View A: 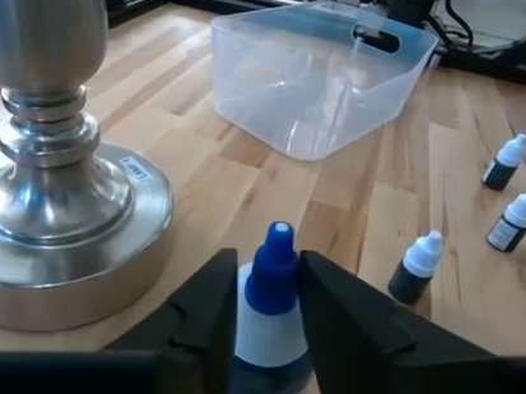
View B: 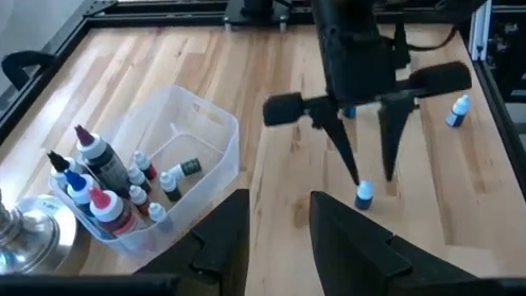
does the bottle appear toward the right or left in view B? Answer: left
